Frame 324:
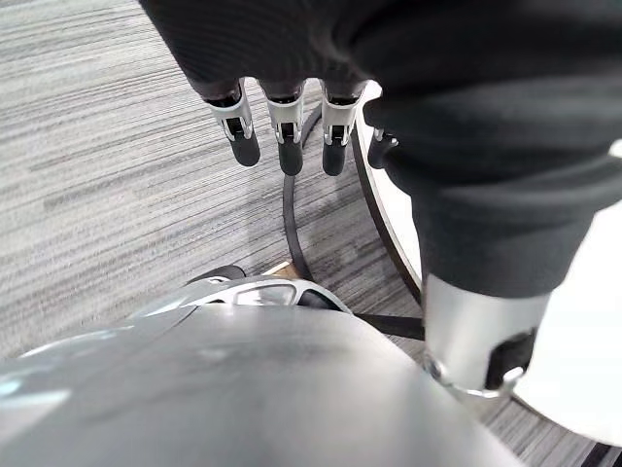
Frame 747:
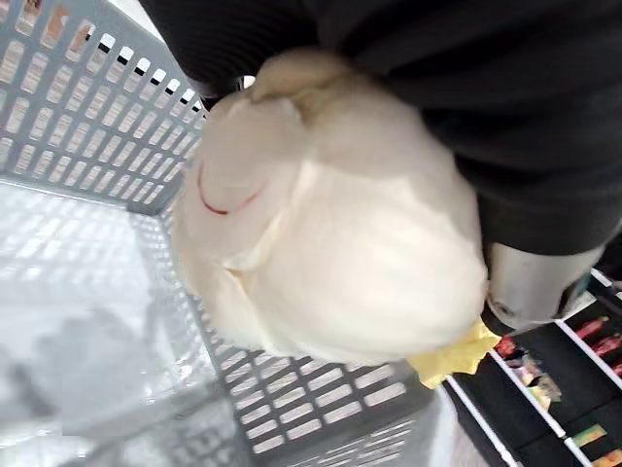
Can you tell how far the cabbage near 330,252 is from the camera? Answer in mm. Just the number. 66
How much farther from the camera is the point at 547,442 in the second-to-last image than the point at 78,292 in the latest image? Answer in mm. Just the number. 460
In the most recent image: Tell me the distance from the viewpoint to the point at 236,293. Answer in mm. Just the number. 77
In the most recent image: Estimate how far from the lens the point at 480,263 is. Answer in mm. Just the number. 72
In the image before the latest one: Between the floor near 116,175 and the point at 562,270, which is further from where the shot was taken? floor near 116,175
